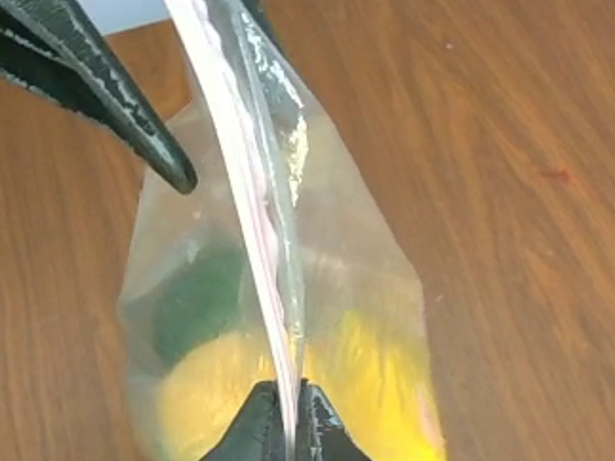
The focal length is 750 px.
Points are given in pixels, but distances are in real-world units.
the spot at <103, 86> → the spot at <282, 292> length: 7 cm
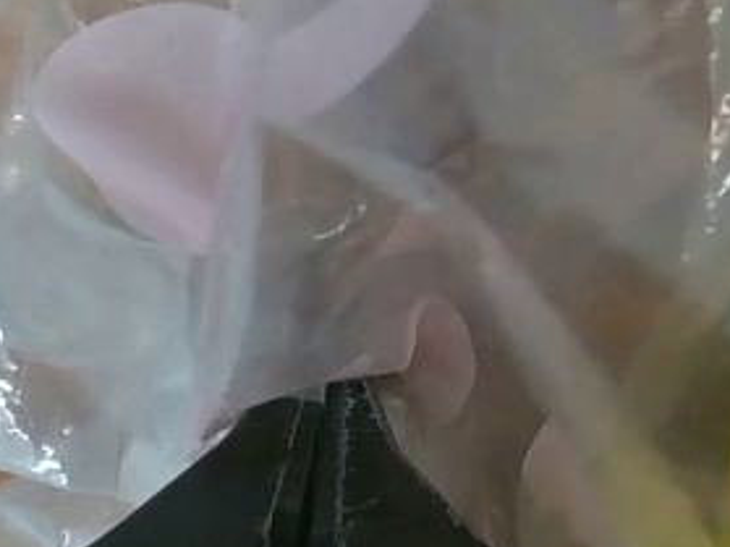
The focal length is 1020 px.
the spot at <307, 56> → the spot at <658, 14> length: 4 cm
